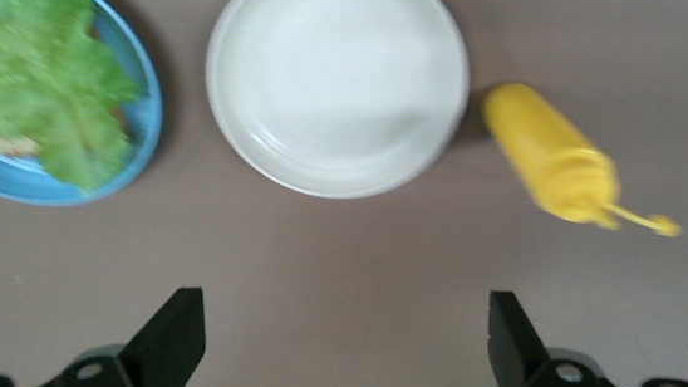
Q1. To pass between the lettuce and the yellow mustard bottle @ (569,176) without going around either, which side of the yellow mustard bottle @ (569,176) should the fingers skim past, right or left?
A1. left

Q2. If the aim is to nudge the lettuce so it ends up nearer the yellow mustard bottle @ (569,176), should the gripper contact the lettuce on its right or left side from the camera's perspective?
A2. left

